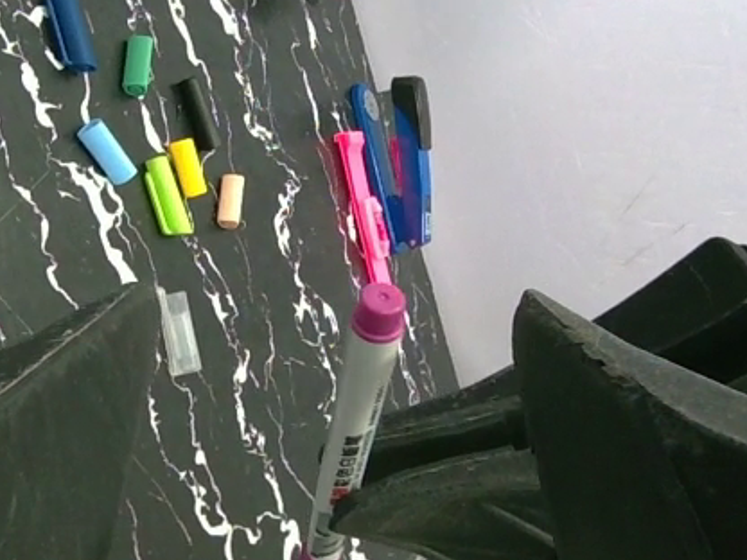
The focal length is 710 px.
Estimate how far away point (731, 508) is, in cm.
6.4
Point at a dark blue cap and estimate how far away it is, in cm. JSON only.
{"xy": [67, 17], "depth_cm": 31.7}
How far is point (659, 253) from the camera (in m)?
0.643
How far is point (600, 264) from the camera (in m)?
0.665
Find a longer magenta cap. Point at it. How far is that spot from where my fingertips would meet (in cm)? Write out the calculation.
Where the fingertips would meet: at (330, 308), depth ≈ 14.9 cm
Longer magenta cap: at (377, 320), depth ≈ 13.3 cm
Ahead = object depth − fingertip depth = 13.3 − 14.9 = -1.6 cm
Right of the fingertips ≈ 0.9 cm
Down from the fingertips ≈ 0.0 cm
Straight-line distance = √(ahead² + right² + down²) = √((-1.6)² + 0.9² + 0.0²) = 1.8 cm
